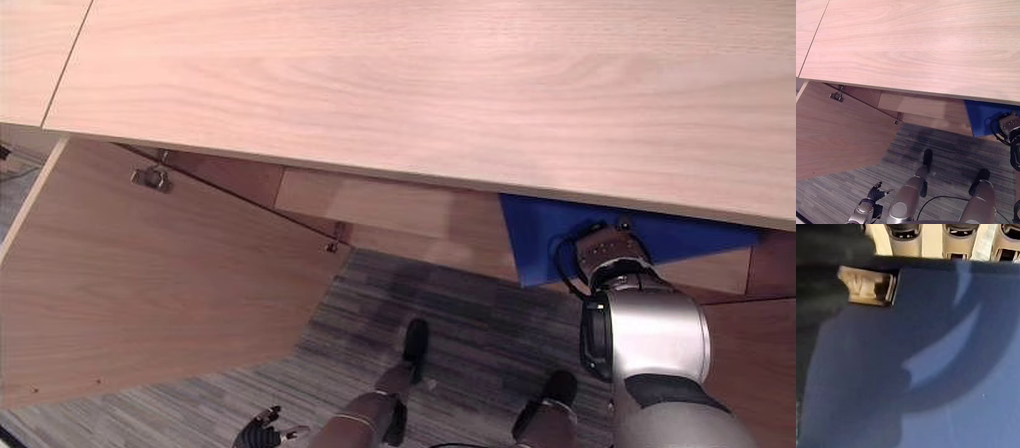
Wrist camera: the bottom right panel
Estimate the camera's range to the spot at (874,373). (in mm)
90 mm
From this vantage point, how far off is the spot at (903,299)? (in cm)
9.8 cm
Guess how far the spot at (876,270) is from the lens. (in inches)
3.9 in
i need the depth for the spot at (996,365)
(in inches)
3.4 in
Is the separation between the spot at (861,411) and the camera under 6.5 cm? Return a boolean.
false
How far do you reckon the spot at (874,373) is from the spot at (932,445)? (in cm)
2.9 cm
